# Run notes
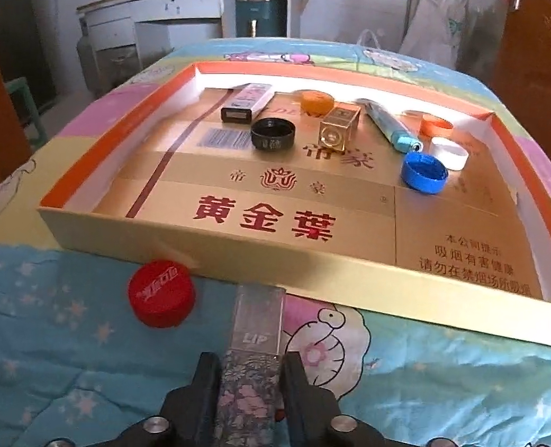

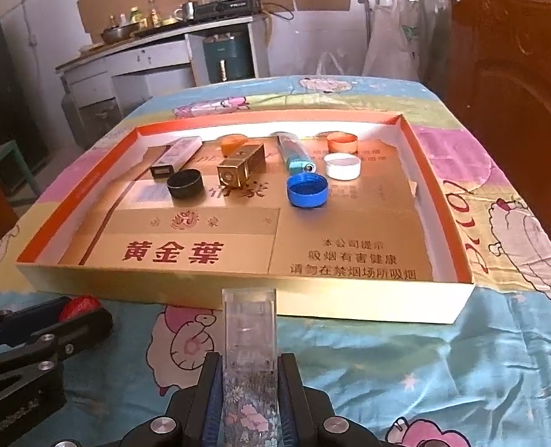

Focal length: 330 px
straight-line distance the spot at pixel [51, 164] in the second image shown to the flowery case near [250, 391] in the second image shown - 280.1 cm
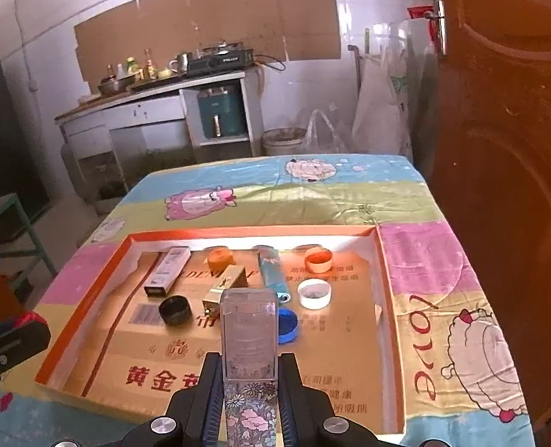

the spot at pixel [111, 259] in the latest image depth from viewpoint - 34.5 cm
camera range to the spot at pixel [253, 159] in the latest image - 64.1 cm
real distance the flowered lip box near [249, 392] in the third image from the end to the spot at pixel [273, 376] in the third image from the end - 1.0 cm
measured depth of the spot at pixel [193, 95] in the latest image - 163.5 cm
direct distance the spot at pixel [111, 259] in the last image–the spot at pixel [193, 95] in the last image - 150.5 cm
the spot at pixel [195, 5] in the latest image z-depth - 170.5 cm
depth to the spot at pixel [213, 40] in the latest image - 182.9 cm
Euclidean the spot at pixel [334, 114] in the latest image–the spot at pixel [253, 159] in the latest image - 93.0 cm
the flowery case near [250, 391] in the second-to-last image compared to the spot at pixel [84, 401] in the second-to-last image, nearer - the flowery case near [250, 391] in the second-to-last image
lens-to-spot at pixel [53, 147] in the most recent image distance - 226.1 cm
